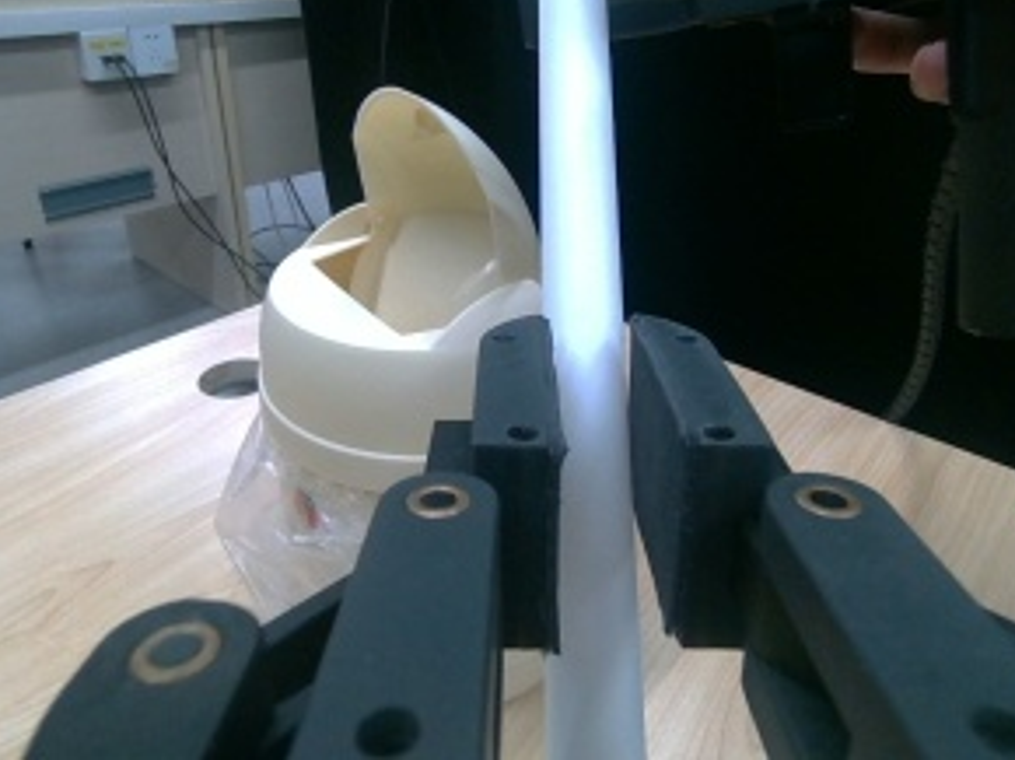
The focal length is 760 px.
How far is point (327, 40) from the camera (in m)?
1.406
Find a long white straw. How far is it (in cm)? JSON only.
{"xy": [596, 695], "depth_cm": 8.7}
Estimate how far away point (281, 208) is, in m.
1.829
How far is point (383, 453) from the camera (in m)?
0.233
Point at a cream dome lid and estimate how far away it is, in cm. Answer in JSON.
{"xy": [414, 271], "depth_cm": 28.6}
